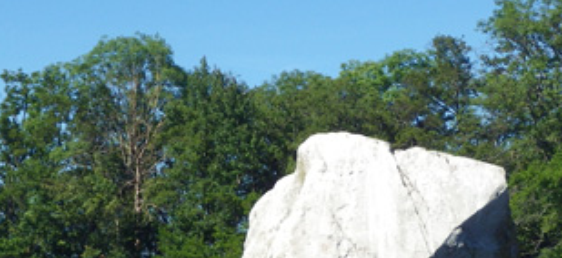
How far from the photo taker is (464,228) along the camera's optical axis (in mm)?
22774

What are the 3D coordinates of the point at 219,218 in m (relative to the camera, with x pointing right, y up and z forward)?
(-2.18, -3.20, 42.41)

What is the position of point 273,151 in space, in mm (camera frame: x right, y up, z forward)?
(-272, -881, 46083)

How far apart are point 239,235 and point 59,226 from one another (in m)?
10.0

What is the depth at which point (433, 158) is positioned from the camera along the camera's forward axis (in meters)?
23.6

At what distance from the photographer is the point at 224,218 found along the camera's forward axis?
140 feet

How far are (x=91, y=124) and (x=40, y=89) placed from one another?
257 centimetres

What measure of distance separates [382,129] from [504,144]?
16.5 feet

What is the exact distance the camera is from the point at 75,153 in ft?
165

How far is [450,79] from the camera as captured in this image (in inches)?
2068

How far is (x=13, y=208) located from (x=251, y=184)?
10559 mm

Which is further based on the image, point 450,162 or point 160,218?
point 160,218

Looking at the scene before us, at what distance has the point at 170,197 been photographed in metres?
44.8

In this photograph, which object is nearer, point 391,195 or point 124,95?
point 391,195

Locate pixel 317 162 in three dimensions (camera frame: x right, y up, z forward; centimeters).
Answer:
(75, -69, 2457)

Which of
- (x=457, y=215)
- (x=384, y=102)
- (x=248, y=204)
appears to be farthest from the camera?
(x=384, y=102)

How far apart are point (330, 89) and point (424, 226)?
30.0 meters

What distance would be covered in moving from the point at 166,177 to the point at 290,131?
5.26 metres

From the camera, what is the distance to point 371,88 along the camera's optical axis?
55869 millimetres

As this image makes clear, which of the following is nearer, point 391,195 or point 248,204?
point 391,195

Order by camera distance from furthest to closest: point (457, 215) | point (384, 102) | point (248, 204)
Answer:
point (384, 102) → point (248, 204) → point (457, 215)

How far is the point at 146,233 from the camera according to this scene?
47432 millimetres

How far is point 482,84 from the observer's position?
50.5m
